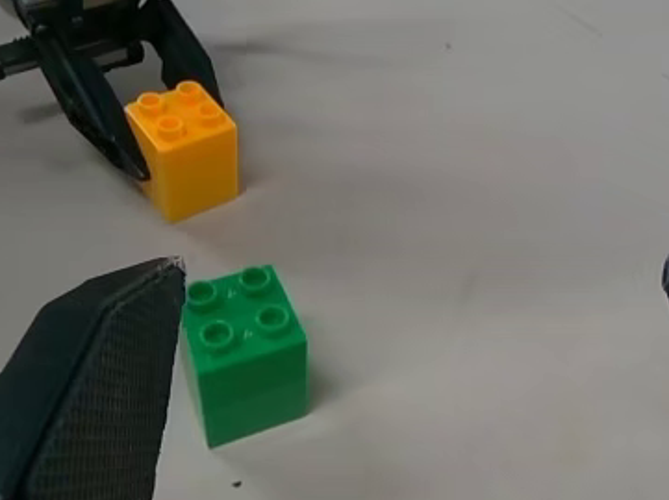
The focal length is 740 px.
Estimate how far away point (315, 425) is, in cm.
21.1
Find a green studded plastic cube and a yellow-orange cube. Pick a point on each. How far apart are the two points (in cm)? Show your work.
Green studded plastic cube: at (247, 341), depth ≈ 19.0 cm
Yellow-orange cube: at (186, 136), depth ≈ 25.4 cm
Gap across the image ≈ 6.6 cm
Depth gap = 25.4 - 19.0 = 6.4 cm
Distance = √(gap across the image² + depth gap²) = √(6.6² + 6.4²) = 9.2 cm
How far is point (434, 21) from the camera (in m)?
0.40
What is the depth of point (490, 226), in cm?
27.7
